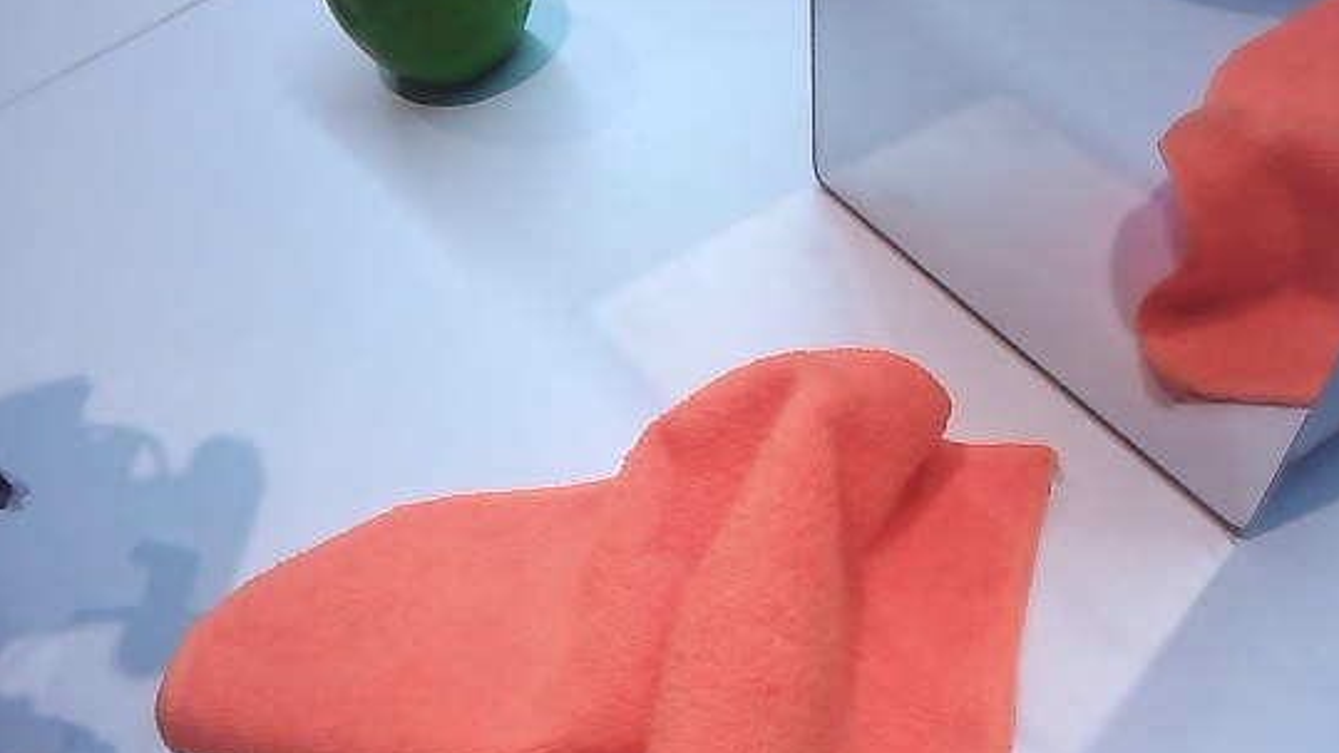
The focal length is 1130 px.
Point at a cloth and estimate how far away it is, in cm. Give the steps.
Position in the image: (709, 677)
Edge pixels: (165, 736), (1009, 736)
Size in pixels = 1009 − 165 = 844 px
True size ≈ 20.7 cm
Depth = focal length × true size / size in pixels = 1130 × 20.7 / 844 = 27.7 cm
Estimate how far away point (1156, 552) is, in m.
0.31
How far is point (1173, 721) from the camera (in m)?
0.29
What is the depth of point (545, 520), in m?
0.33
